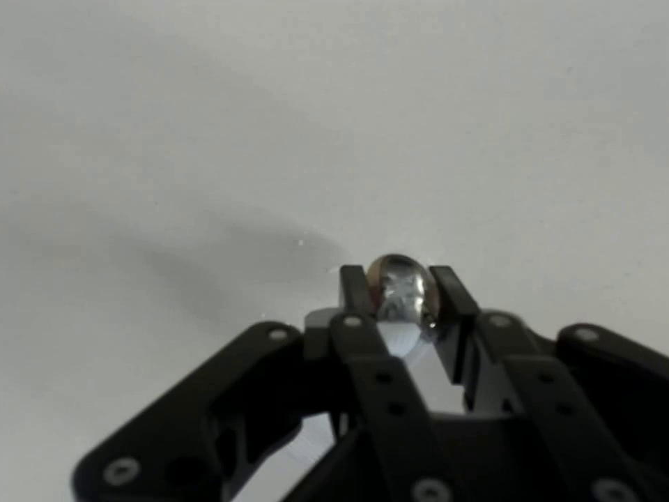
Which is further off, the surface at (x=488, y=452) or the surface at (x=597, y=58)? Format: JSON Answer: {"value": "surface at (x=597, y=58)"}
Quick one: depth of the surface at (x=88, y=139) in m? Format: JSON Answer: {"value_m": 0.231}
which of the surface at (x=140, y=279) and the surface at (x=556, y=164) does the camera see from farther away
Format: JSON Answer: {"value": "surface at (x=140, y=279)"}
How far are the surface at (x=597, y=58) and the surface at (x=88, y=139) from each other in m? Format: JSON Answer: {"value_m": 0.211}
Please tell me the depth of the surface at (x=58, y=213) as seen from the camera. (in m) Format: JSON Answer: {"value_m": 0.241}
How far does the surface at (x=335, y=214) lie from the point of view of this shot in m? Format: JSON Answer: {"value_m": 0.214}
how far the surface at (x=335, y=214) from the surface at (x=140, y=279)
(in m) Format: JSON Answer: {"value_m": 0.100}
